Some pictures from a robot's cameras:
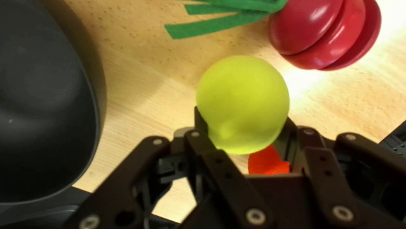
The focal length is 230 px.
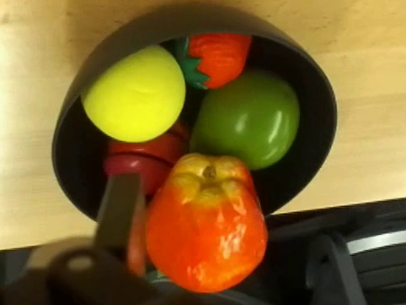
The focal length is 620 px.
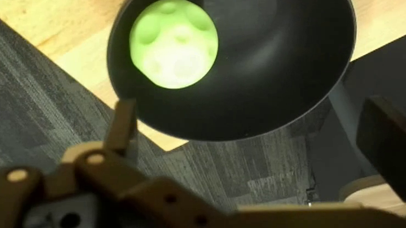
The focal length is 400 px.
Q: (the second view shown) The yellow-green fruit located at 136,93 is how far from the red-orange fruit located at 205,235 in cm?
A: Approx. 8.8 cm
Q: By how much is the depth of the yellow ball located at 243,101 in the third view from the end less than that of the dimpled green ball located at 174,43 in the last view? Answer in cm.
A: 13.1 cm
